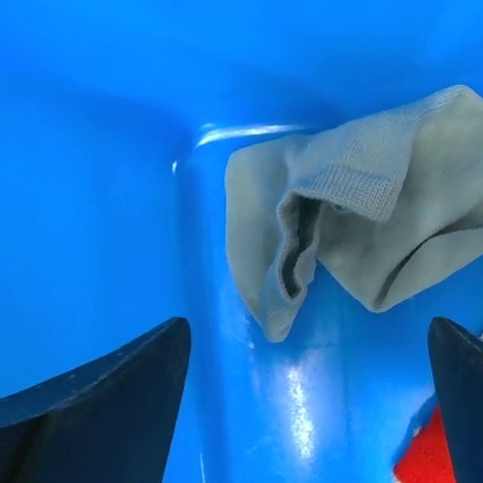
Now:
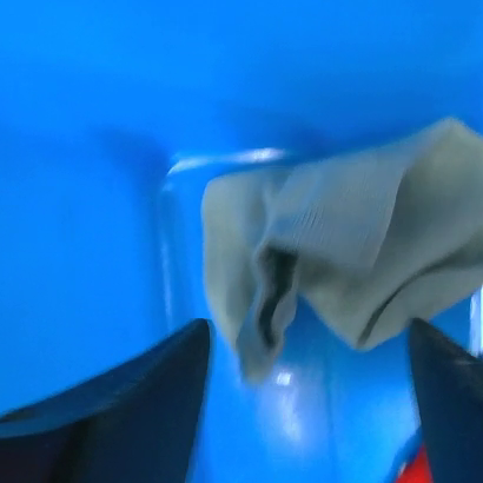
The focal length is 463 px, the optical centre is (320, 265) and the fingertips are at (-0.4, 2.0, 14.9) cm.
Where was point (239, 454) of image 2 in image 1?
[255, 421]
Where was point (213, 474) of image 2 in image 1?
[226, 443]
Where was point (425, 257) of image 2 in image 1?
[439, 218]
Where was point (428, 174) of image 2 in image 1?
[439, 138]
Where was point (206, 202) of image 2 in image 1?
[229, 171]
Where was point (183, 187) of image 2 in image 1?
[206, 160]
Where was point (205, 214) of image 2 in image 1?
[228, 184]
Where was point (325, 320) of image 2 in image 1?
[342, 283]
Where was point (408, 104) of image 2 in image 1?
[419, 73]
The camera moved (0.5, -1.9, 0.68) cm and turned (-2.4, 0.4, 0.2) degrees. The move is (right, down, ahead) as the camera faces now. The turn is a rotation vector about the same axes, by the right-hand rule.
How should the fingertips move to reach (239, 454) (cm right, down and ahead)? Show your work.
Same point in image 1: (255, 421)
Lens distortion: small
With the camera's turn undone = (255, 421) rotated by (2.4, -0.4, -0.2) degrees = (253, 400)
Shift in y = 400 - 454 = -54 px
Pixels from centre = 400 - 265 = 135 px
Depth = (focal length * move down - pixels from centre * move ahead) / shift = (463 * (-1.9) - 135 * 0.68) / (-54) = (-879.7 - 91.8) / (-54) = -971.5 / (-54) = 18.0 cm
Right of the camera = (x - centre x) * depth / focal length = (239 - 320) * 18.0 / 463 = -3.1 cm
Down from the camera = (y - centre y) * depth / focal length = (454 - 265) * 18.0 / 463 = 7.3 cm
Offset = (right, down, depth) - fingertips = (-3.1, 7.3, 18.0) - (-0.4, 2.0, 14.9) = (-2.7, 5.3, 3.1) cm
Would the fingertips close on that exact spot? no
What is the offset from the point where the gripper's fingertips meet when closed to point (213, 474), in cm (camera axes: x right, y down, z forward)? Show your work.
Same point in image 1: (226, 443)
Lens distortion: small
With the camera's turn undone = (226, 443) rotated by (2.4, -0.4, -0.2) degrees = (225, 422)
Shift in y = 422 - 474 = -52 px
Pixels from centre = 422 - 265 = 157 px
Depth = (focal length * move down - pixels from centre * move ahead) / shift = (463 * (-1.9) - 157 * 0.68) / (-52) = (-879.7 - 106.76) / (-52) = -986.46 / (-52) = 19.0 cm
Right of the camera = (x - centre x) * depth / focal length = (213 - 320) * 19.0 / 463 = -4.4 cm
Down from the camera = (y - centre y) * depth / focal length = (474 - 265) * 19.0 / 463 = 8.6 cm
Offset = (right, down, depth) - fingertips = (-4.4, 8.6, 19.0) - (-0.4, 2.0, 14.9) = (-4.0, 6.6, 4.1) cm
Would the fingertips close on that exact spot? no
